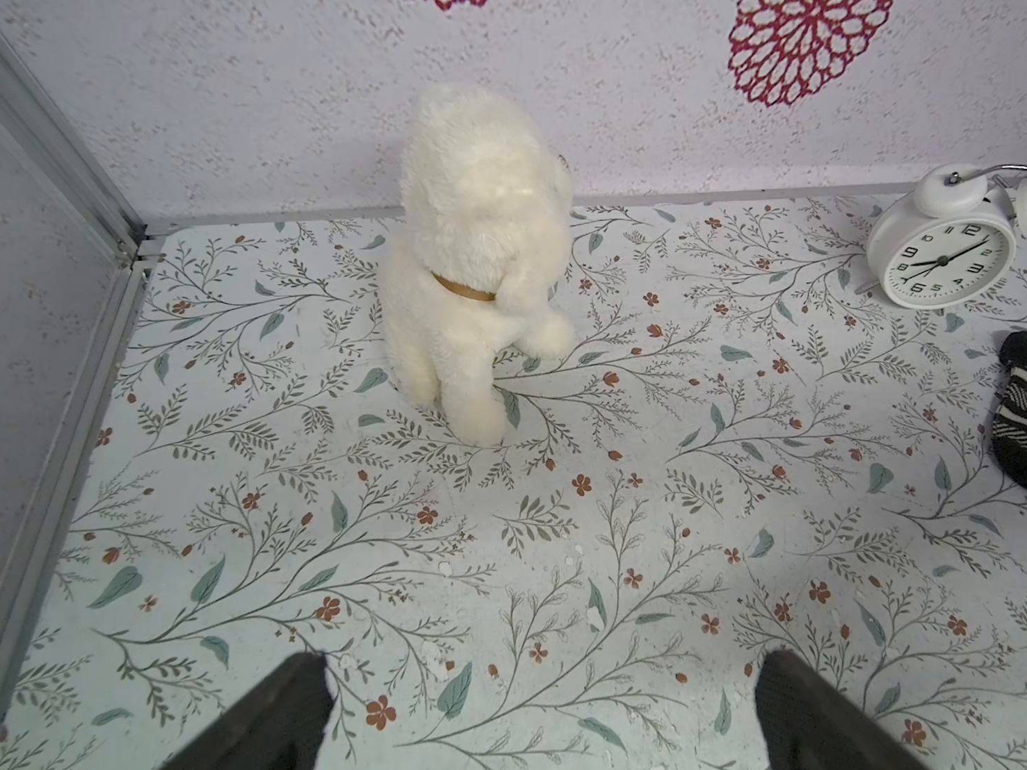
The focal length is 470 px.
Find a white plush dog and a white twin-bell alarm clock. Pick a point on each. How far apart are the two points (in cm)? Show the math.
White plush dog: at (482, 247), depth: about 26.7 cm
White twin-bell alarm clock: at (941, 247), depth: about 44.0 cm
Difference across the image: about 41.2 cm
Depth difference = 44.0 - 26.7 = 17.3 cm
Total distance = sqrt(difference across the image^2 + depth difference^2) = sqrt(41.2^2 + 17.3^2) = 44.7 cm
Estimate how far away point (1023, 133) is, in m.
0.601
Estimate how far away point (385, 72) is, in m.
0.433
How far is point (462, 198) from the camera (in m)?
0.255
